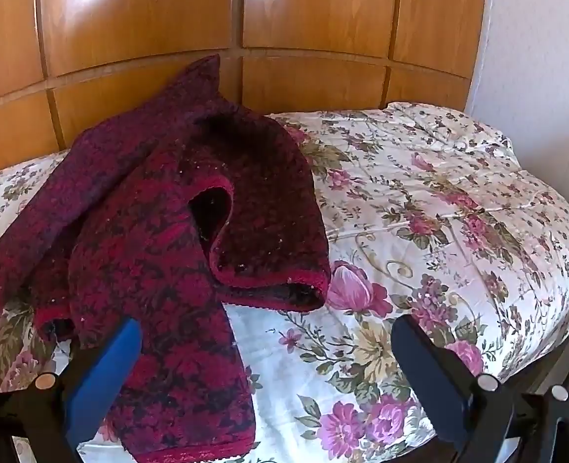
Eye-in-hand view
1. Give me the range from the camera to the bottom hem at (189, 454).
13.1 centimetres.
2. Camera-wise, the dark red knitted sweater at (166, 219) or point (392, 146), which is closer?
The dark red knitted sweater at (166, 219).
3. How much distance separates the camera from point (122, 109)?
54.5 centimetres.
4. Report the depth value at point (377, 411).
19.5 centimetres.
